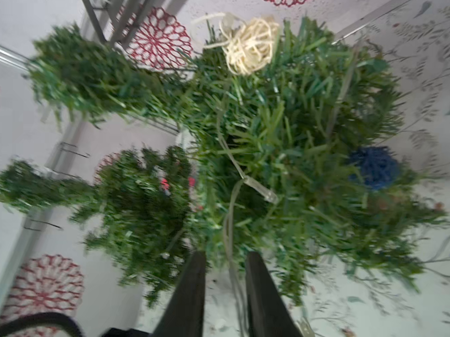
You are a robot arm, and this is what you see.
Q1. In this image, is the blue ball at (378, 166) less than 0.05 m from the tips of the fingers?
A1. No.

